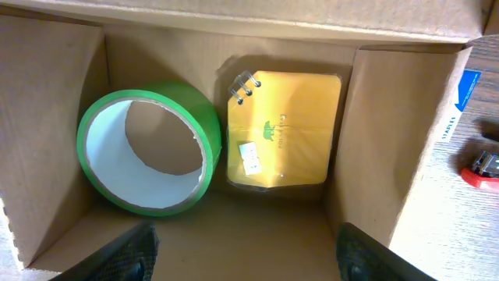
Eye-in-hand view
Scrolling through this picture from its lower end, which of the yellow notepad or the green tape roll do you come across first?
Options: the yellow notepad | the green tape roll
the green tape roll
If this photo were flipped top-to-bottom, would the green tape roll be to the left or right of the yellow notepad?
Options: left | right
left
To make the yellow notepad bump the green tape roll by a sideways shove, should the shove go rightward or leftward, as the camera sees it?
Options: leftward | rightward
leftward
